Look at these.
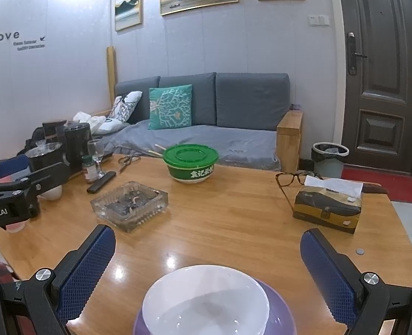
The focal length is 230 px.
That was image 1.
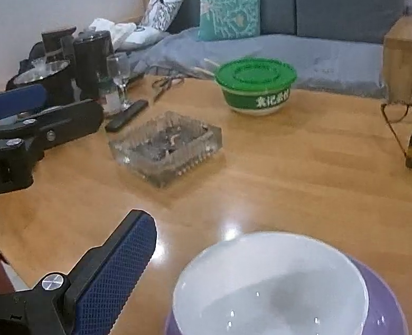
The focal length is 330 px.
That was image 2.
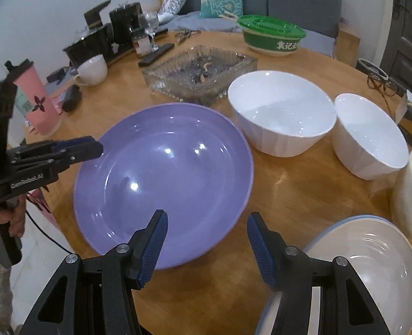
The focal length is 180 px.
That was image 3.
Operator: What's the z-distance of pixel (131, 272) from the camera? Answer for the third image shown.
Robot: Around 0.06 m.
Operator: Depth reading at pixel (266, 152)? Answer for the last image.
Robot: Roughly 0.18 m.
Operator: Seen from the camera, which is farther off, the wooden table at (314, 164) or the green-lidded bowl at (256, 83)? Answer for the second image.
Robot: The green-lidded bowl, it's more distant.
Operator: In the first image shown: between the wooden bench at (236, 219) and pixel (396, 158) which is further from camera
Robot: Pixel (396, 158) is deeper.
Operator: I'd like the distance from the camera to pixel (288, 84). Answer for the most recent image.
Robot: It's about 0.19 m away.
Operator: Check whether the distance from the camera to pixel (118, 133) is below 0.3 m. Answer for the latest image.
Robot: Yes.
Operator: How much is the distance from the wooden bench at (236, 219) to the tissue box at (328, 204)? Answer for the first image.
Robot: They're about 0.21 m apart.
